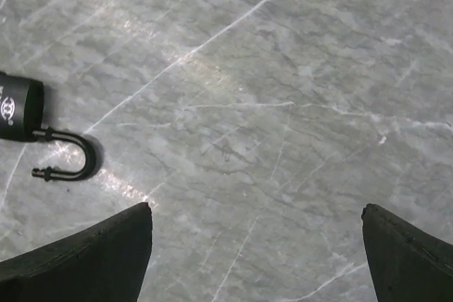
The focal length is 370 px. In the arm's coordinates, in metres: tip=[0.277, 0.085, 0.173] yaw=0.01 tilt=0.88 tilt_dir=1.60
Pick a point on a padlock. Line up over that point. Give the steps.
Padlock: at (5, 104)
Spot straight below the gripper: (269, 189)
Offset right in the picture ≈ -0.208 m
Offset up in the picture ≈ 0.068 m
Picture right, in the arm's axes = (cos(yaw), sin(yaw)) = (cos(0.01), sin(0.01)) = (1.000, 0.010)
Picture up, in the arm's axes = (-sin(yaw), cos(yaw)) = (-0.010, 1.000)
Move = offset right · picture right + offset up · picture up = -0.208 · (1.000, 0.010) + 0.068 · (-0.010, 1.000) = (-0.209, 0.066) m
Goal = tip + move = (0.277, 0.085) + (-0.209, 0.066) = (0.068, 0.151) m
Distance to move = √((-0.209)² + 0.066²) = 0.219 m
Lined up already (within 0.02 m)? 0.219 ≥ 0.02, so no
